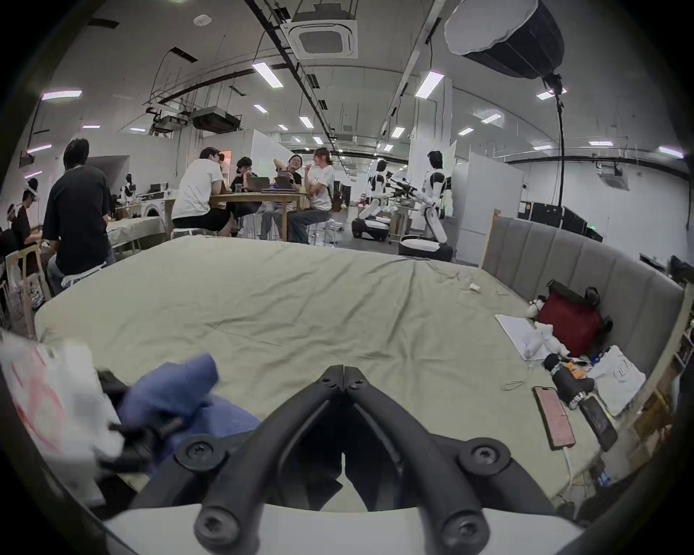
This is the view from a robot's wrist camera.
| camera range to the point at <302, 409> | 69 millimetres |
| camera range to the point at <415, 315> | 538 millimetres |
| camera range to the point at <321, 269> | 780 millimetres |
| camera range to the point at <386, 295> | 631 millimetres |
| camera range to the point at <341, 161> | 7433 millimetres |
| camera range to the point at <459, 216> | 2811 millimetres |
